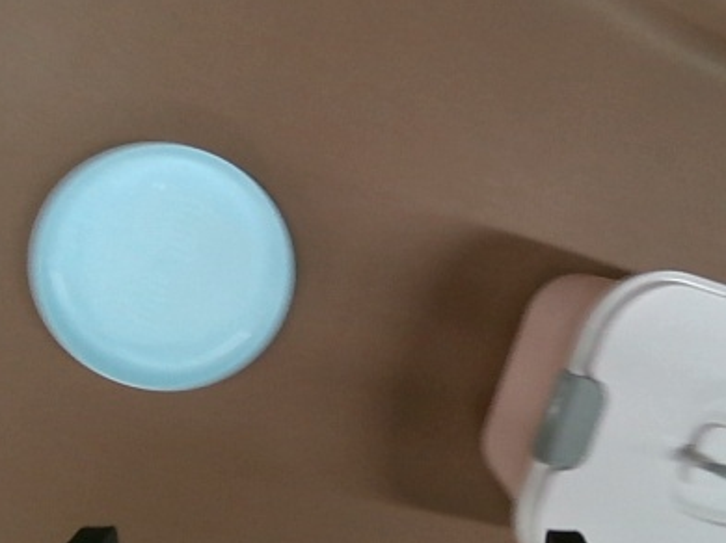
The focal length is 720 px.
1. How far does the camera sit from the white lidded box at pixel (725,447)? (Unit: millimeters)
The camera is 525 mm from the white lidded box at pixel (725,447).
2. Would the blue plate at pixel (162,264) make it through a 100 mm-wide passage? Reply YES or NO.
NO
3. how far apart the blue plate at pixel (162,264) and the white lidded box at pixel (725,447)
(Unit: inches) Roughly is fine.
Close to 17 in.
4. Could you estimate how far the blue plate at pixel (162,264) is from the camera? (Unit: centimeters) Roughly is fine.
That's 55 cm.
